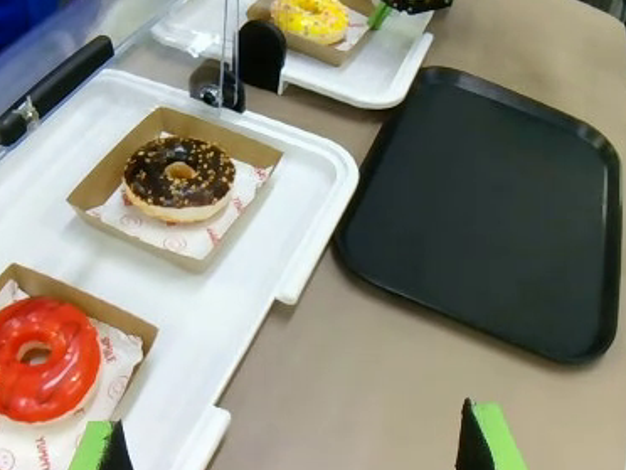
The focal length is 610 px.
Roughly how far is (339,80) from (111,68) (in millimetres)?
253

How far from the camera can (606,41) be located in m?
0.861

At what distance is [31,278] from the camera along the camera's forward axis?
0.417 m

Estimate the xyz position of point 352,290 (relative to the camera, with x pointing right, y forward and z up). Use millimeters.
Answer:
(32, 490, -45)

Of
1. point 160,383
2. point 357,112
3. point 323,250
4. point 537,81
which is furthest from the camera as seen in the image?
point 537,81

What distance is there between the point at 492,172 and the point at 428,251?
14.2cm

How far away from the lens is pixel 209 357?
0.429m

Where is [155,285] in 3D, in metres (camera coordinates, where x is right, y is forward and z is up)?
(-0.122, 0.462, -0.039)

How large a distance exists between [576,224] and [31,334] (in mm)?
507

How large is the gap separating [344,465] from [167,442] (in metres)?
0.120

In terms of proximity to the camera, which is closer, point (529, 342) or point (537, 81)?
point (529, 342)

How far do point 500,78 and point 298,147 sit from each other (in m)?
0.323

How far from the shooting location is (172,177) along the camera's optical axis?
505 mm

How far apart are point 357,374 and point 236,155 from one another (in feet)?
0.765

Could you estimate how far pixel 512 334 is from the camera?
0.486m

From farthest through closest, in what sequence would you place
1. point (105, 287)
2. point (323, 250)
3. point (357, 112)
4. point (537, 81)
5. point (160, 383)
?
point (537, 81)
point (357, 112)
point (323, 250)
point (105, 287)
point (160, 383)

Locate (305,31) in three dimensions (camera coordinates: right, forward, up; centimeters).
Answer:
(-0.6, 67.9, 23.5)

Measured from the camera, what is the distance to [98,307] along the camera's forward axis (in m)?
0.413

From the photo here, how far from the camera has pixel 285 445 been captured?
399 millimetres

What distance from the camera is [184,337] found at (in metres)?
0.437

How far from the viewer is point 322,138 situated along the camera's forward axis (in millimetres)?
571

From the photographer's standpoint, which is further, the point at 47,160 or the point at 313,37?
the point at 313,37

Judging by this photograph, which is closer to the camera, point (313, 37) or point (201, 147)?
point (201, 147)
